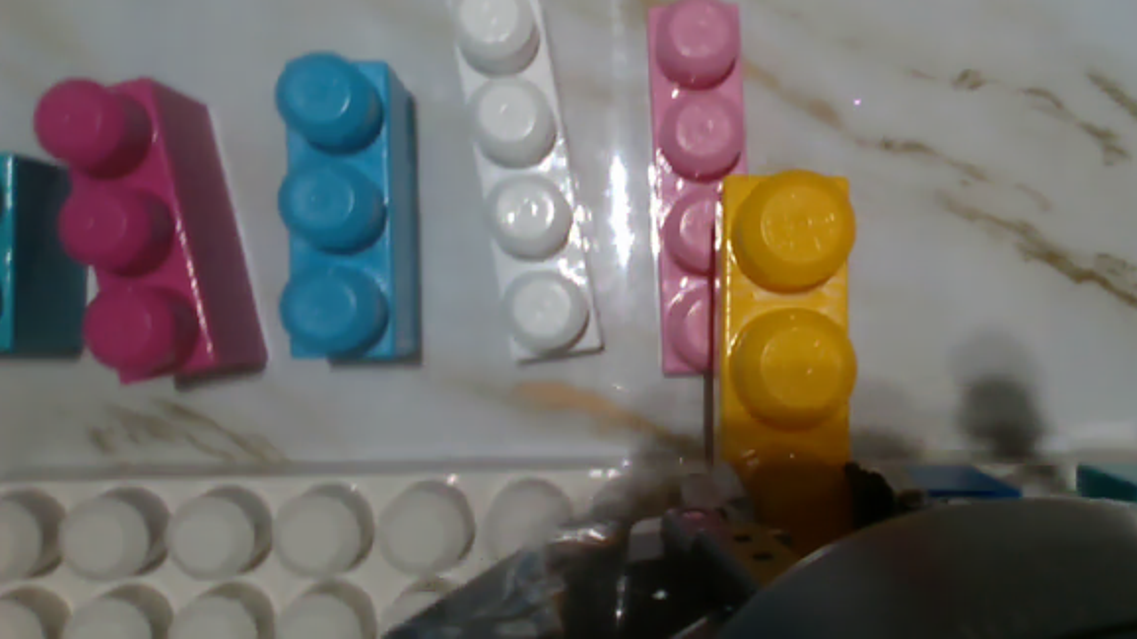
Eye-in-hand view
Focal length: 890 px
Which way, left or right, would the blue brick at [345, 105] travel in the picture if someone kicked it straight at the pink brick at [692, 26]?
Right.
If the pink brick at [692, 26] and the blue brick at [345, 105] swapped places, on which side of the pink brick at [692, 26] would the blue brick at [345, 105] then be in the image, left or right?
Right.
